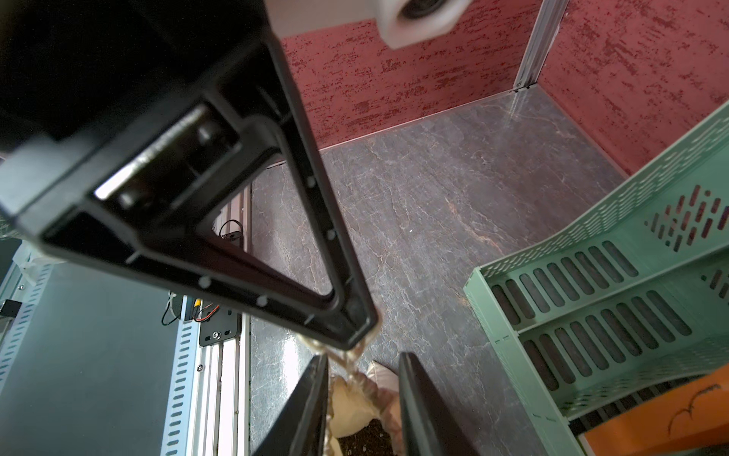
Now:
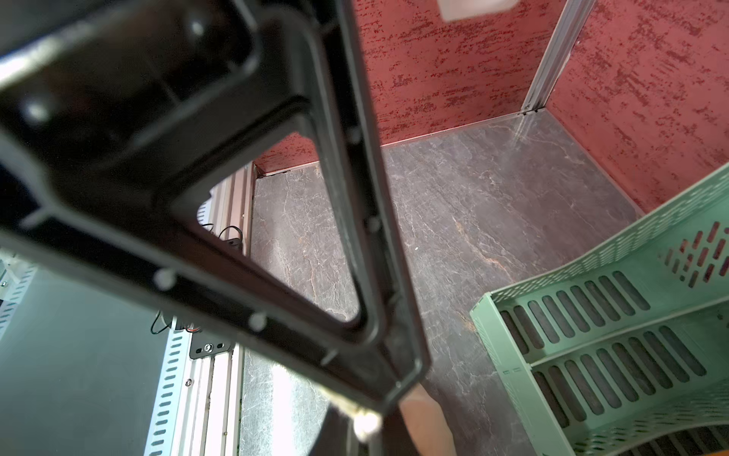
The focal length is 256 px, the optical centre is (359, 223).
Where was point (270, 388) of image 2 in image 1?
[277, 369]
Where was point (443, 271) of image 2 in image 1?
[437, 250]
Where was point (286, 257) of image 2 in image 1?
[285, 247]
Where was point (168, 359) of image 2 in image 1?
[179, 348]
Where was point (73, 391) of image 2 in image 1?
[94, 381]
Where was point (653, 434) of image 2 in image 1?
[634, 388]
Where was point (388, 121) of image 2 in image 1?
[379, 107]
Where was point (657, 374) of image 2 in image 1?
[644, 336]
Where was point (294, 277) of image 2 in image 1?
[294, 265]
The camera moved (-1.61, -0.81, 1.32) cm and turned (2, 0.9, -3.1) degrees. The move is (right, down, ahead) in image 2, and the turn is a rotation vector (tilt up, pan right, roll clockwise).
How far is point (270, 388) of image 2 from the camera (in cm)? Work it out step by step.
Same point in image 1: (277, 369)
Lens distortion: small, but non-square pixels can throw off triangulation
Estimated depth ≈ 38.0 cm
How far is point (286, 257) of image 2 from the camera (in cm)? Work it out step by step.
Same point in image 1: (285, 247)
Lens distortion: small
Without the rotation = (285, 247) rotated by (-2, -0.9, 3.1) degrees = (279, 252)
Shift in x = 279 − 286 = -7 px, too small to triangulate
Estimated depth ≈ 48.9 cm
